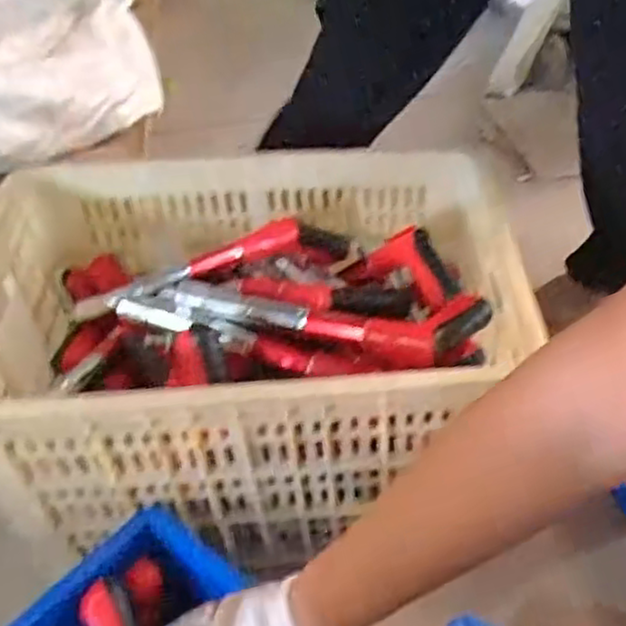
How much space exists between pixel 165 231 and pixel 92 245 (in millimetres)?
86

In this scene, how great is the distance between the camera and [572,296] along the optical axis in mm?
1000

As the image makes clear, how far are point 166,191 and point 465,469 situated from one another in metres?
0.56

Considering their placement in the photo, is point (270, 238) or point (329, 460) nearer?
point (329, 460)

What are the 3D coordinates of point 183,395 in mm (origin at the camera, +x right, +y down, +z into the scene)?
(-100, 66, 558)

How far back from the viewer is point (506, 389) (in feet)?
1.22

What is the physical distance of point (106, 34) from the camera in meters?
1.28

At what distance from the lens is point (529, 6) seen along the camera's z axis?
4.680 ft

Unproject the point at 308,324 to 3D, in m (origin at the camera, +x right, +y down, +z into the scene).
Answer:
(-0.003, 0.013, 0.693)

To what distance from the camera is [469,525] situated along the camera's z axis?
38.1cm

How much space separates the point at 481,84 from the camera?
1536 mm

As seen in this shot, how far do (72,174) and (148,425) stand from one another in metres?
0.34

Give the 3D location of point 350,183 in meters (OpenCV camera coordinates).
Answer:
(0.046, -0.149, 0.832)

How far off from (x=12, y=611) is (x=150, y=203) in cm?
85.2

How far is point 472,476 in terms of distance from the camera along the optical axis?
37.5 cm

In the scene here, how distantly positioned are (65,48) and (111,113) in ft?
0.37

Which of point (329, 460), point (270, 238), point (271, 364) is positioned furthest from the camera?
point (270, 238)

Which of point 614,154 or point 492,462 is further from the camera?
point 614,154

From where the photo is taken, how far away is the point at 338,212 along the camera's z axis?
2.834 ft

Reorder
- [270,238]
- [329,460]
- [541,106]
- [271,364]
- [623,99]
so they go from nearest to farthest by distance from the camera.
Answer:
[329,460] → [271,364] → [270,238] → [623,99] → [541,106]

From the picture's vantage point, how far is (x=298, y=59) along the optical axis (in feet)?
6.25

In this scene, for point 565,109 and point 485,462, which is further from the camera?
point 565,109

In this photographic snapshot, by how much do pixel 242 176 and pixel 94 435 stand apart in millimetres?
364
